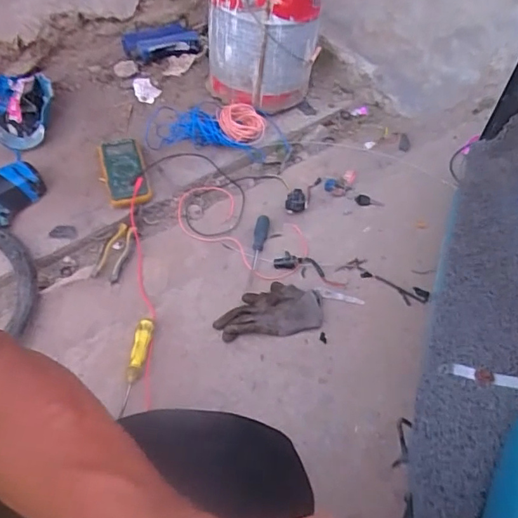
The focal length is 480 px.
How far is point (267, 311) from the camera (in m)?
0.891
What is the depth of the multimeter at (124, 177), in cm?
111.5
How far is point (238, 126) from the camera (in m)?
1.177
